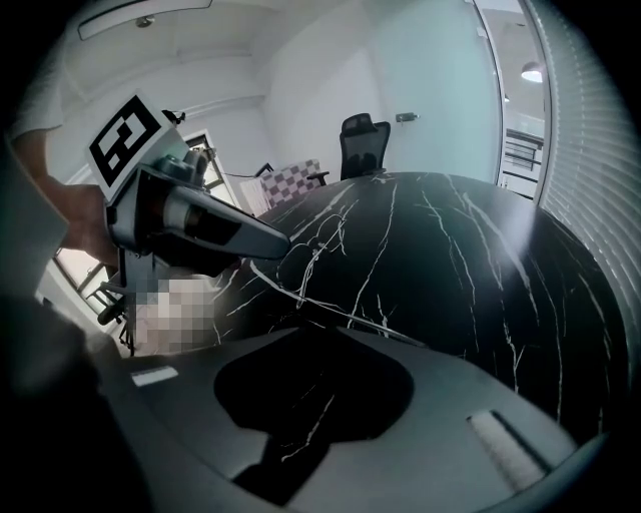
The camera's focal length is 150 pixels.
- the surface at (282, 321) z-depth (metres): 0.146
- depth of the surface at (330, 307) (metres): 0.148
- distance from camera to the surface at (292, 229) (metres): 0.311
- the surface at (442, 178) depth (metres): 0.360
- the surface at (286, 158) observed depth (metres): 2.376
